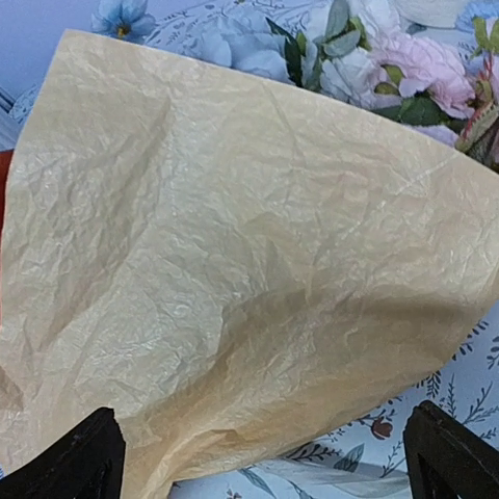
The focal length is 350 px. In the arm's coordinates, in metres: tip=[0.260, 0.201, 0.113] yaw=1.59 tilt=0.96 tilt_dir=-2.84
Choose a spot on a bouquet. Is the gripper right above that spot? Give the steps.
Bouquet: at (482, 104)
Where the gripper would land: (322, 419)
Error right in the image: about 0.118 m
Error up in the image: about 0.150 m
Image right, in the arm's axes = (cos(yaw), sin(yaw)) = (cos(1.59), sin(1.59)) = (-0.019, 1.000)
Image up, in the arm's axes = (-sin(yaw), cos(yaw)) = (-1.000, -0.019)
Move = error right * image right + error up * image up = 0.118 * (-0.019, 1.000) + 0.150 * (-1.000, -0.019) = (-0.152, 0.115) m
Goal = tip + move = (0.260, 0.201) + (-0.152, 0.115) = (0.108, 0.316) m
Distance to move = sqrt((-0.152)^2 + 0.115^2) = 0.191 m
Lined up (within 0.02 m)? 0.191 >= 0.02, so no
